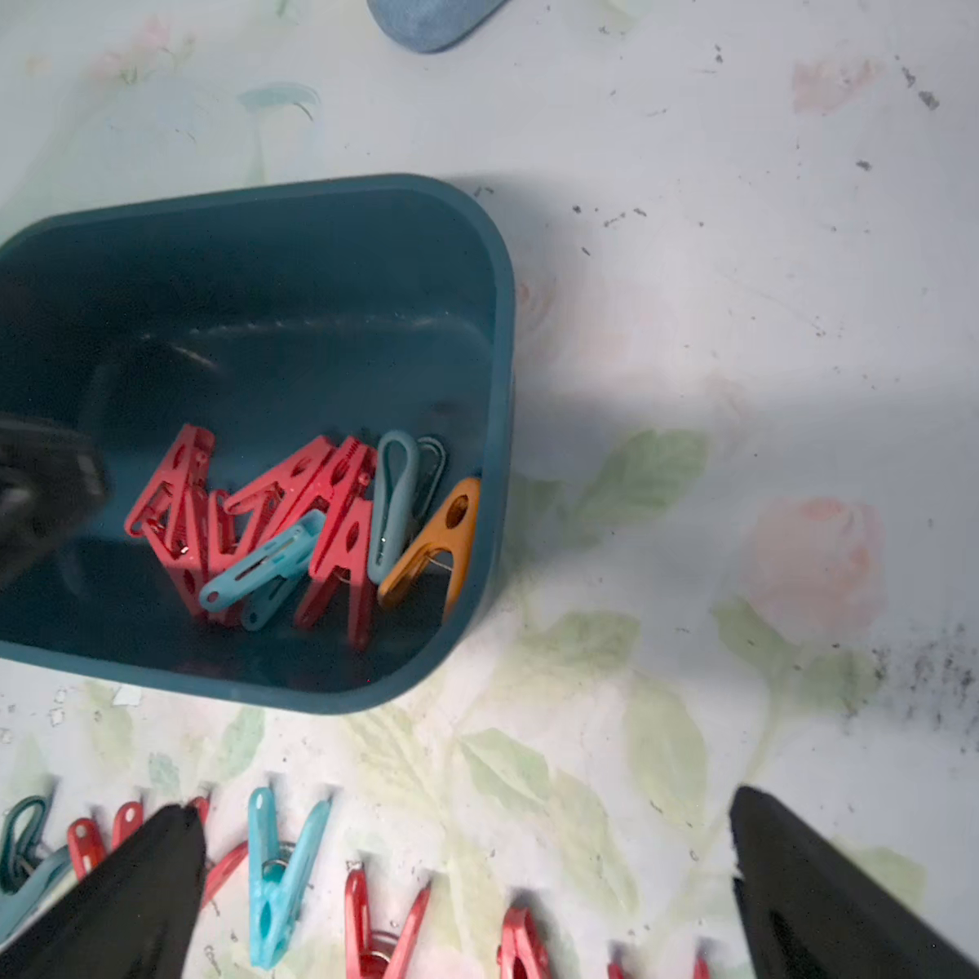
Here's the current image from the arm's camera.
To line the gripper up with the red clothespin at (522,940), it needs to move 0.022 m to the right.
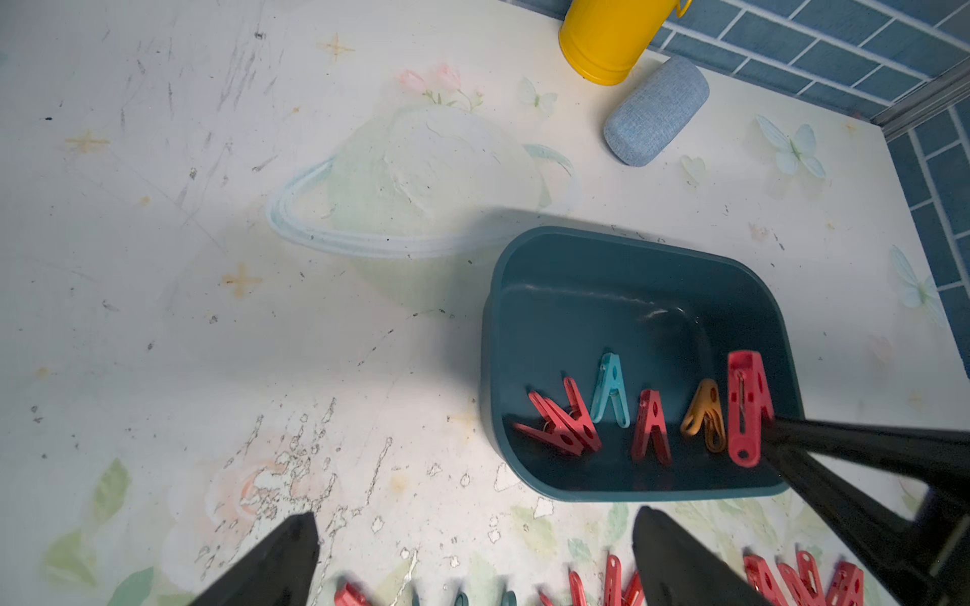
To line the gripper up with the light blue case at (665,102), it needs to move 0.193 m to the right.
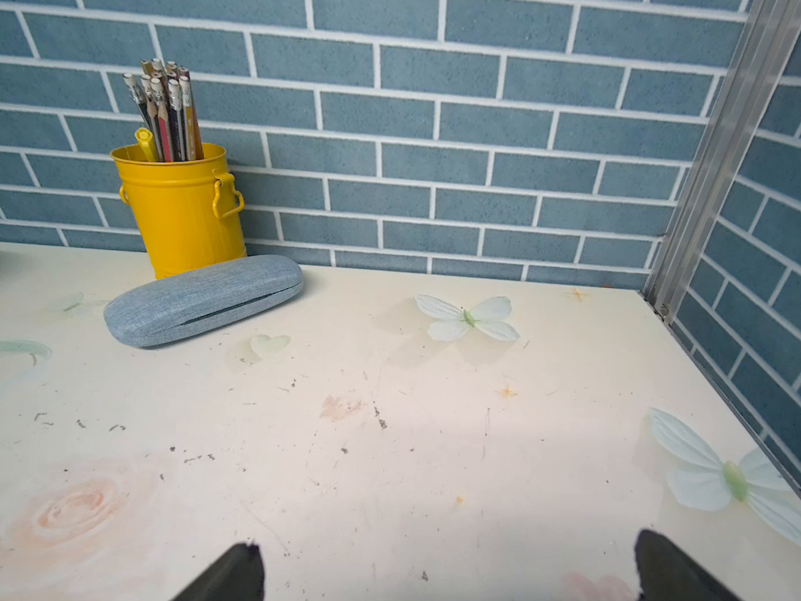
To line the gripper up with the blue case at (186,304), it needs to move 0.216 m to the left.
